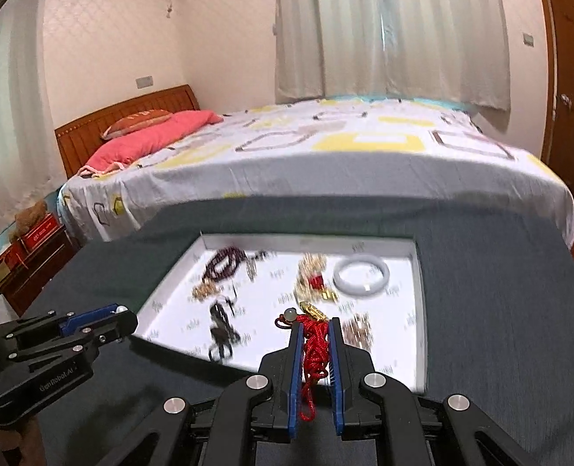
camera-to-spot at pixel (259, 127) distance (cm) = 106.2
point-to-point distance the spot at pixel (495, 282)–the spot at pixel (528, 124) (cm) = 195.0
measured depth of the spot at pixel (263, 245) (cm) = 39.2
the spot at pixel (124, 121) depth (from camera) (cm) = 126.0
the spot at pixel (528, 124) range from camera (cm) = 123.8
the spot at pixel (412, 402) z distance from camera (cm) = 5.7
